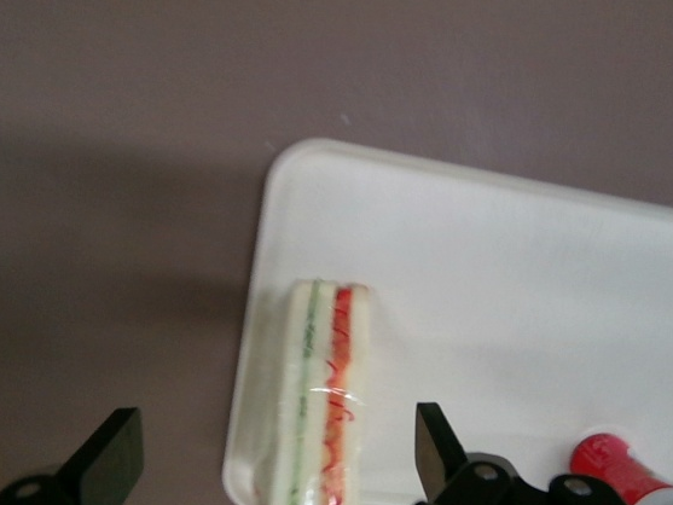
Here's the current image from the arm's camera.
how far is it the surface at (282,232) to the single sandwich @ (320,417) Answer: They're about 11.7 centimetres apart.
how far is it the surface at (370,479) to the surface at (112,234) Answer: They're about 24.9 centimetres apart.
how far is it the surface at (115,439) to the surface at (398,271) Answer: They're about 22.1 centimetres apart.
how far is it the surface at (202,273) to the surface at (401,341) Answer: They're about 14.3 centimetres apart.
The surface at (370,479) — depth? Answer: Around 34.8 centimetres.
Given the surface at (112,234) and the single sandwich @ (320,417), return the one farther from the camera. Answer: The surface at (112,234).
